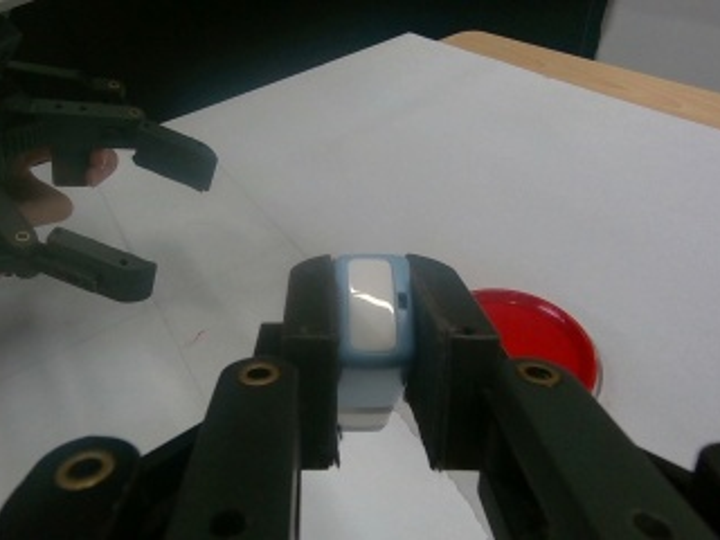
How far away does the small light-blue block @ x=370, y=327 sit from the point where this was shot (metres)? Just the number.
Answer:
0.089
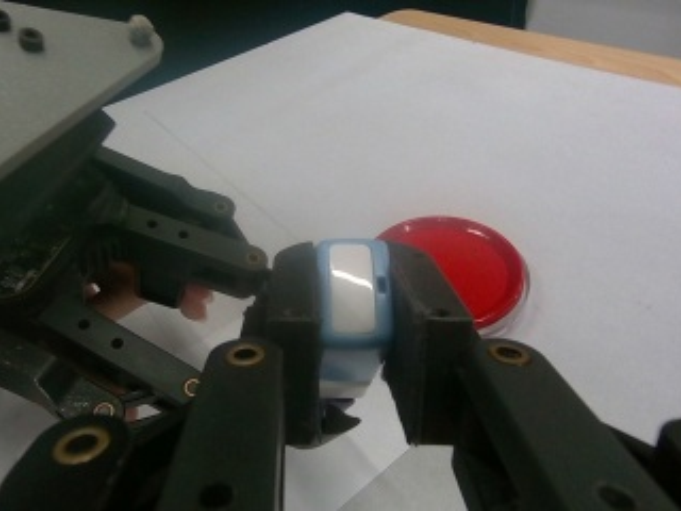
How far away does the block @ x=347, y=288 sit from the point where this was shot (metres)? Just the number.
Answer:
0.090
